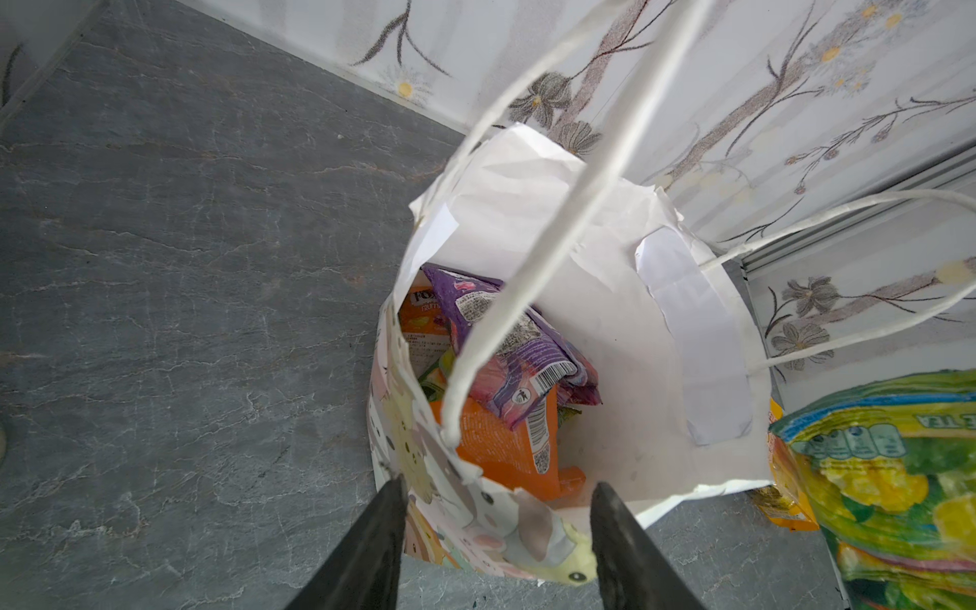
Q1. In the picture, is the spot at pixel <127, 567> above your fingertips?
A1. No.

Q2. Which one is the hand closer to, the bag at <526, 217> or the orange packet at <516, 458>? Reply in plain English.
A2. Between the bag at <526, 217> and the orange packet at <516, 458>, the end effector is closest to the orange packet.

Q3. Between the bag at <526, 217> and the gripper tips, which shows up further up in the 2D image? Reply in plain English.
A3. In the 2D image, the bag at <526, 217> appears further up.

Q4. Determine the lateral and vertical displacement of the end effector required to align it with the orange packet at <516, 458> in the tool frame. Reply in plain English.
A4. To line the gripper up with the orange packet at <516, 458> in its own frame, it should move 1.3 cm right and 8.4 cm down.

